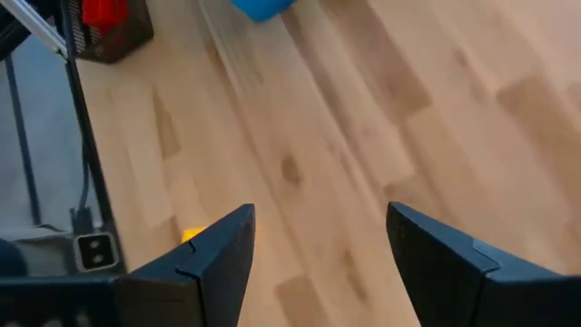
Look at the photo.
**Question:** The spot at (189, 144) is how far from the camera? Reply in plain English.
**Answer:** From the lens, the spot at (189, 144) is about 36 centimetres away.

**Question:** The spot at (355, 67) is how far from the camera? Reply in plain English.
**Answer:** From the lens, the spot at (355, 67) is about 30 centimetres away.

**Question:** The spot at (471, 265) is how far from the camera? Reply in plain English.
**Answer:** From the lens, the spot at (471, 265) is about 6 centimetres away.

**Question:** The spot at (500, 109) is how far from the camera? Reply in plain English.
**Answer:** From the lens, the spot at (500, 109) is about 26 centimetres away.

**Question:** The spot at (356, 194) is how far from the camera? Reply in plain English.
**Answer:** From the lens, the spot at (356, 194) is about 29 centimetres away.

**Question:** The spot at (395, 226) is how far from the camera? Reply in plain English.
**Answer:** From the lens, the spot at (395, 226) is about 10 centimetres away.

